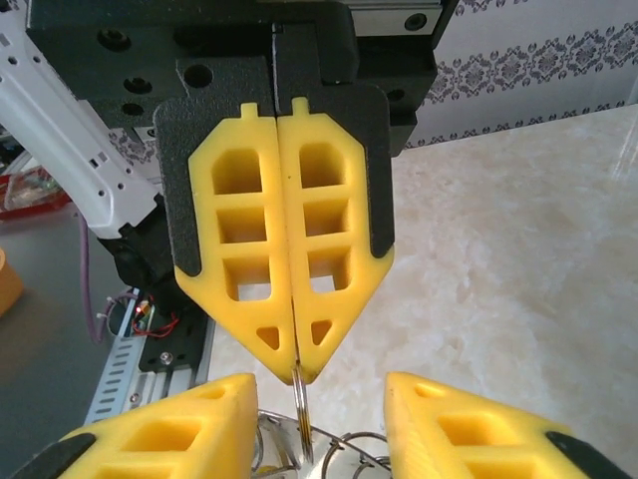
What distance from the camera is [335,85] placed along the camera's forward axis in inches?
3.49

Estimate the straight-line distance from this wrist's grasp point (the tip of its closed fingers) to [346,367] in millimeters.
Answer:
319

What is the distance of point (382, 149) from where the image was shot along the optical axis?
3.57 inches

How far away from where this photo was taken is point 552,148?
0.585 metres

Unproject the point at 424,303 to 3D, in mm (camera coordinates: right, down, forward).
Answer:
(116, 66, 434)

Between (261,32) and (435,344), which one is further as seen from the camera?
(435,344)

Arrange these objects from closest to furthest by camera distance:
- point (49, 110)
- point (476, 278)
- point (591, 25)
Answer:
point (49, 110) → point (476, 278) → point (591, 25)

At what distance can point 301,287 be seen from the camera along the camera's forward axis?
0.091 metres

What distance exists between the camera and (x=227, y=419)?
7.0cm

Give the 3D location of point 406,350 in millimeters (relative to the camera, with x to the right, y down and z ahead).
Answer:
(88, 109, 398)

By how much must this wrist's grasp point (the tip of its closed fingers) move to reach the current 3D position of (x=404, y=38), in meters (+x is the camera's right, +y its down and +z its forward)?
(0.024, -0.095, 0.019)

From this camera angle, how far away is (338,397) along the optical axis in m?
0.378

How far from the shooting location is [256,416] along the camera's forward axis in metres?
0.095

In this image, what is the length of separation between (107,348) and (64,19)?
475mm

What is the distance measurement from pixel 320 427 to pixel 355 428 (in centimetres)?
3.2

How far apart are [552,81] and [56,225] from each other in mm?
901

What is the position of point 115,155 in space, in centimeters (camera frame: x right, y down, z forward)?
(-19.5, -8.4, 37.2)

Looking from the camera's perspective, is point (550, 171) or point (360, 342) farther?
point (550, 171)

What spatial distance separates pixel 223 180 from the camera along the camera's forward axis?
3.59 inches

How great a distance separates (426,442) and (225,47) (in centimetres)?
9.3

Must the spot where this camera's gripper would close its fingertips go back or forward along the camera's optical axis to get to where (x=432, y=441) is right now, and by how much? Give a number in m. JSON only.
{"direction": "back", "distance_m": 0.032}

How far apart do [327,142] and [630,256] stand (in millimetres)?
480

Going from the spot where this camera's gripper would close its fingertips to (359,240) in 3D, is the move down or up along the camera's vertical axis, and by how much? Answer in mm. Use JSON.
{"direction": "up", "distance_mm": 36}

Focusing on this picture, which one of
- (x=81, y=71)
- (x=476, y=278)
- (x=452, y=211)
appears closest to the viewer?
(x=81, y=71)

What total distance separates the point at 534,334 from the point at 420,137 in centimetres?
44.4

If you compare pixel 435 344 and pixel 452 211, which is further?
pixel 452 211

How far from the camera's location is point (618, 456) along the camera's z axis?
11.87 inches
